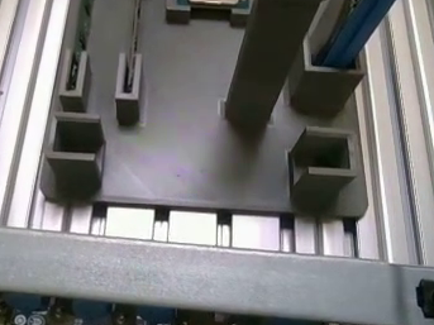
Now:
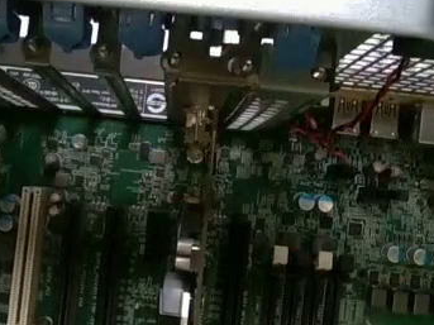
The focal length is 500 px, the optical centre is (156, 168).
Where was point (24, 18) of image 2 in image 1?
hidden
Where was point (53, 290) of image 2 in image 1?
out of view
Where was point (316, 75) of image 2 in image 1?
out of view
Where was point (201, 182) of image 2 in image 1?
out of view
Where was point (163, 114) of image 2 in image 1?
out of view
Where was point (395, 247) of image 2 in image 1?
out of view
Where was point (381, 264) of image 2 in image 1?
out of view
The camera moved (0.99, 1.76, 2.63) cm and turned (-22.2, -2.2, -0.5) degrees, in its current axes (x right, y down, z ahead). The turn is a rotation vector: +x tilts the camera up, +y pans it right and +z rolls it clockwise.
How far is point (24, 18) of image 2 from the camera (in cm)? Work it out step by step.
Match in image 1: hidden, so can't triangulate
Estimated depth ≈ 13.9 cm
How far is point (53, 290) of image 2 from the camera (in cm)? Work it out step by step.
Match in image 1: out of view, so can't triangulate
Estimated depth ≈ 24.9 cm
